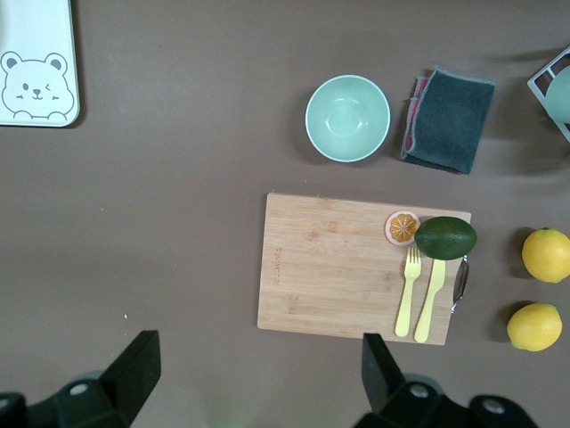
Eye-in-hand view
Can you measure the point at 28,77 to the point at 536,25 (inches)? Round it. about 31in
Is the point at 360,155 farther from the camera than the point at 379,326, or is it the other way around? the point at 379,326
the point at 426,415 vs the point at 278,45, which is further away the point at 278,45
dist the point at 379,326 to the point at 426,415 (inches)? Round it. about 21in
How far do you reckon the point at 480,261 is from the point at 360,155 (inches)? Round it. about 11in
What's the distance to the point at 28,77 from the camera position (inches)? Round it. about 21in
